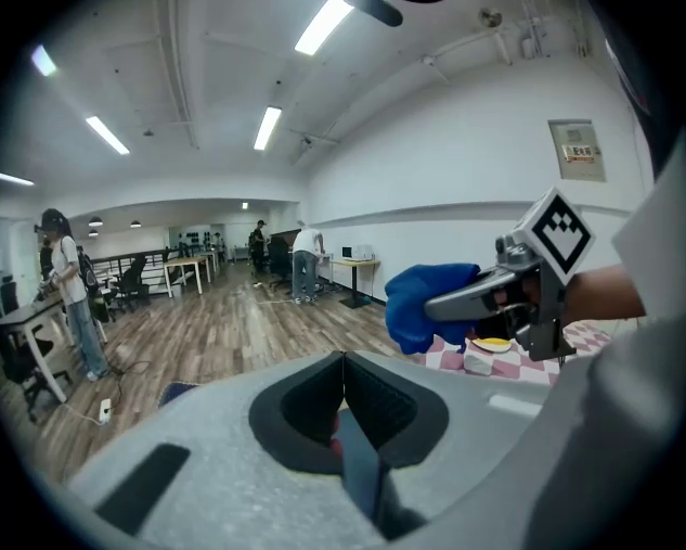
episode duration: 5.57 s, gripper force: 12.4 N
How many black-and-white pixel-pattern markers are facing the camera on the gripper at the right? Just one
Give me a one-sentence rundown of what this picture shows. A fisheye wrist-camera view of a large white-walled room with a wood-look floor, where people stand near desks in the background and a second gripper with a black-and-white marker is at the right, by a pink-and-white checkered cloth.
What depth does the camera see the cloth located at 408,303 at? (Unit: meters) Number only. 0.18
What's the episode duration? 5.57 s
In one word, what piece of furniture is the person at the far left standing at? Desk
